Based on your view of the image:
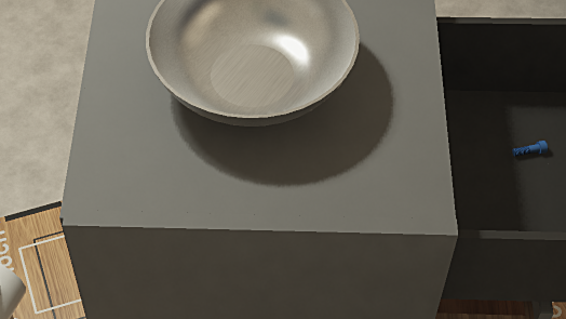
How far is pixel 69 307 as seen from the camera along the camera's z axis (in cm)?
131.6

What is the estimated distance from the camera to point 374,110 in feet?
3.074

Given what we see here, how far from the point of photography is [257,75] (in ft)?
3.131

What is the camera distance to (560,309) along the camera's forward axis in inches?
52.38

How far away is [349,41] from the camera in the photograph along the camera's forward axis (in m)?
0.928

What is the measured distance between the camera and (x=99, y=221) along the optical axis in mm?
861

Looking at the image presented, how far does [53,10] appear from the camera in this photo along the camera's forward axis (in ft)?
9.323

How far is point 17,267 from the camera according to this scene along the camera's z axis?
1349 millimetres
